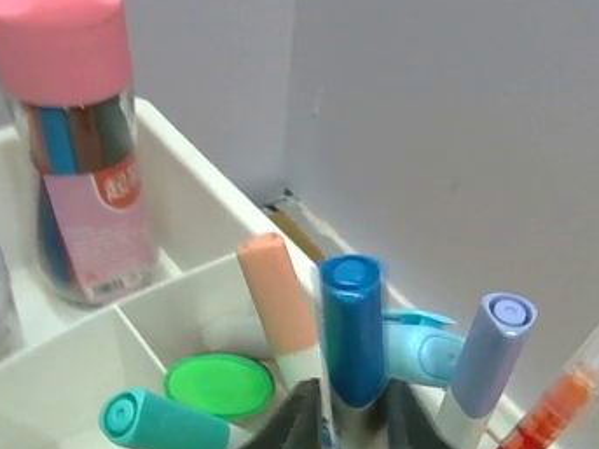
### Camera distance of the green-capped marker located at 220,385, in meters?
0.189 meters

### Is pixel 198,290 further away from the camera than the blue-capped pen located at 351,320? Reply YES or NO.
YES

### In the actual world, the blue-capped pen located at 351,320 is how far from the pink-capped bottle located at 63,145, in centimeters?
15.5 centimeters

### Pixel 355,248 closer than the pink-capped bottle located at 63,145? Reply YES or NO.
NO

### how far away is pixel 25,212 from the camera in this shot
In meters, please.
0.295 meters

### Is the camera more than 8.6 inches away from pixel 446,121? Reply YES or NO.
YES

